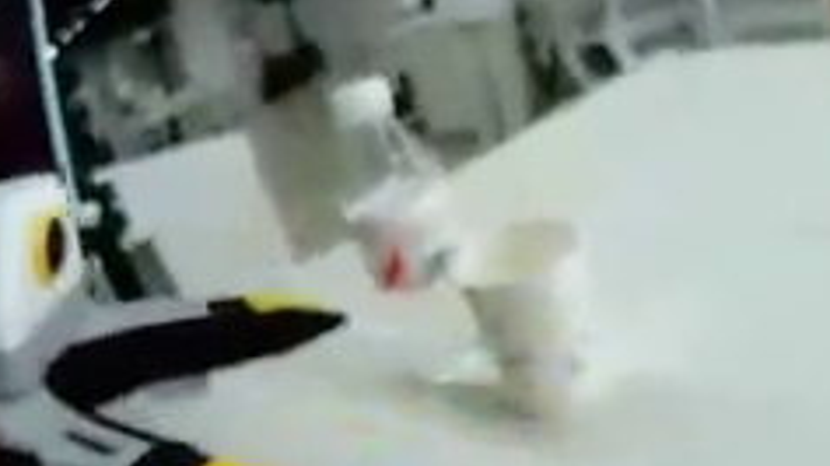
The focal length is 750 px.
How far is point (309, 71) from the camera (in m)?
4.92
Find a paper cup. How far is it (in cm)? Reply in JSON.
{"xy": [530, 289], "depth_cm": 33.6}
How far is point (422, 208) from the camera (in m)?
0.39
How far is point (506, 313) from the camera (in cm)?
34.3
